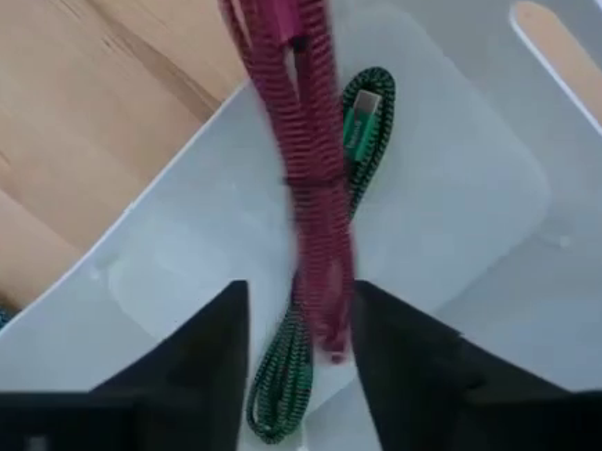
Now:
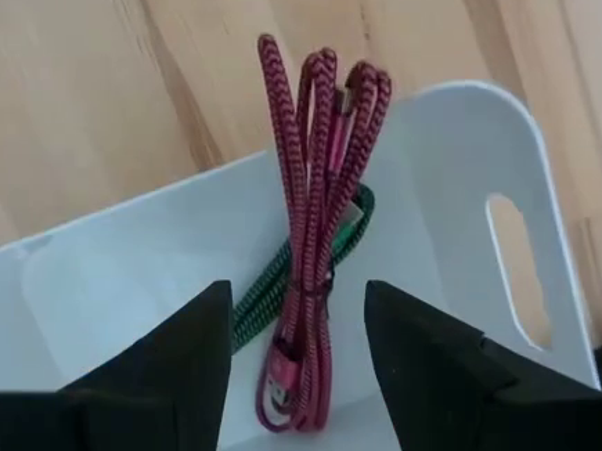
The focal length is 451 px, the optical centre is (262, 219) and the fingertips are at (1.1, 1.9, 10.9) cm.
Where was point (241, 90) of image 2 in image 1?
[216, 38]
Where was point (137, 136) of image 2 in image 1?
[143, 125]
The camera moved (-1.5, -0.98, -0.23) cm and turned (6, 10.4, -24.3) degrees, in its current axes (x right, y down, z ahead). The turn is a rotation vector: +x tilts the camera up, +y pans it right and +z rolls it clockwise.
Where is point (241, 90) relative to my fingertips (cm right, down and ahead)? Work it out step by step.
In image 1: (216, 38)
Lens distortion: small
Without the rotation = (216, 38) rotated by (-6, -10.4, 24.3) degrees = (205, 67)
Disparity in x = 205 - 241 = -36 px
Pixels from centre = 205 - 262 = -57 px
Depth = (focal length × move right - pixels from centre × move ahead) / disparity = (451 × (-1.5) - (-57) × (-0.23)) / (-36) = (-676.5 - 13.11) / (-36) = -689.61 / (-36) = 19.2 cm
Right of the camera = (x - centre x) × depth / focal length = (241 - 262) × 19.2 / 451 = -0.9 cm
Down from the camera = (y - centre y) × depth / focal length = (90 - 219) × 19.2 / 451 = -5.5 cm
Offset = (right, down, depth) - fingertips = (-0.9, -5.5, 19.2) - (1.1, 1.9, 10.9) = (-2.0, -7.4, 8.3) cm
Would the fingertips close on that exact spot? no
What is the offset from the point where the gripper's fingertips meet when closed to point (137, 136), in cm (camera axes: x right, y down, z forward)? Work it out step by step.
In image 1: (143, 125)
Lens distortion: small
Without the rotation = (143, 125) rotated by (-6, -10.4, 24.3) degrees = (99, 109)
Disparity in x = 99 - 137 = -38 px
Pixels from centre = 99 - 262 = -163 px
Depth = (focal length × move right - pixels from centre × move ahead) / disparity = (451 × (-1.5) - (-163) × (-0.23)) / (-38) = (-676.5 - 37.49) / (-38) = -713.99 / (-38) = 18.8 cm
Right of the camera = (x - centre x) × depth / focal length = (137 - 262) × 18.8 / 451 = -5.2 cm
Down from the camera = (y - centre y) × depth / focal length = (136 - 219) × 18.8 / 451 = -3.5 cm
Offset = (right, down, depth) - fingertips = (-5.2, -3.5, 18.8) - (1.1, 1.9, 10.9) = (-6.3, -5.4, 7.9) cm
Would the fingertips close on that exact spot? no
